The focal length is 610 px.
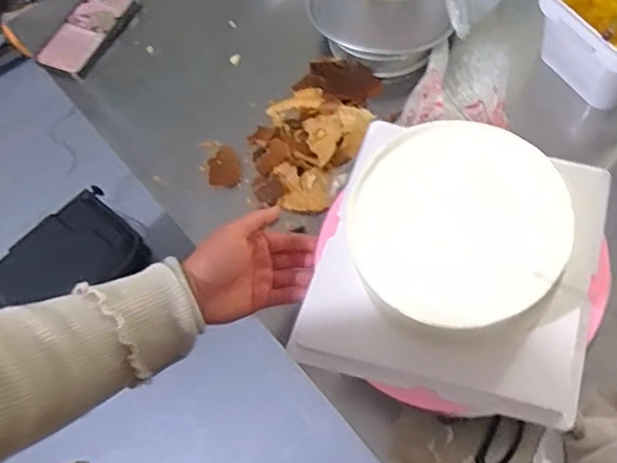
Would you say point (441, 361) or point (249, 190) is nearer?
point (441, 361)

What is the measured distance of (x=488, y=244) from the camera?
51.0cm

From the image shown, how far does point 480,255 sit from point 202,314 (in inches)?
10.27

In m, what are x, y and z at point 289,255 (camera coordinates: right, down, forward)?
(-0.014, 0.024, 0.672)

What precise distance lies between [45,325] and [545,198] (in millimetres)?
412

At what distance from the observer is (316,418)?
1.403 metres

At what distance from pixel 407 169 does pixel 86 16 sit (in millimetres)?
652

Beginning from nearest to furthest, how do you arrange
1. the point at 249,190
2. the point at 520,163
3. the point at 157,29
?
the point at 520,163
the point at 249,190
the point at 157,29

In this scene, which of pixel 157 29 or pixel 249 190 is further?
pixel 157 29

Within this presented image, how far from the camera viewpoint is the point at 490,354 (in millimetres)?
543

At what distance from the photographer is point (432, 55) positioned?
82.0 cm

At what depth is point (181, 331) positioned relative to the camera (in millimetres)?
592

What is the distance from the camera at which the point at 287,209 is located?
80.3 centimetres

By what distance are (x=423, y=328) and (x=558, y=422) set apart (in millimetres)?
146

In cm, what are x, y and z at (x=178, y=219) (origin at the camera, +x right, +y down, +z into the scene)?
(-15.5, -1.9, 85.0)

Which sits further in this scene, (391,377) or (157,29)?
(157,29)

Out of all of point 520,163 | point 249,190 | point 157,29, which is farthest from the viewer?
point 157,29

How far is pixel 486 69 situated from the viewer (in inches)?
30.44

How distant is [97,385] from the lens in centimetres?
56.0

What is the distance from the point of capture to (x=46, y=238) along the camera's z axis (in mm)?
1384

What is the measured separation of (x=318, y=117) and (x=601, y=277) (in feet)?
1.398

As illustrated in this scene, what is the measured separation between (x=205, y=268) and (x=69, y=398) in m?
0.140

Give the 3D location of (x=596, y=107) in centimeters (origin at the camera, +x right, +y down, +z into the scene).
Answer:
(39.9, -17.1, 77.4)
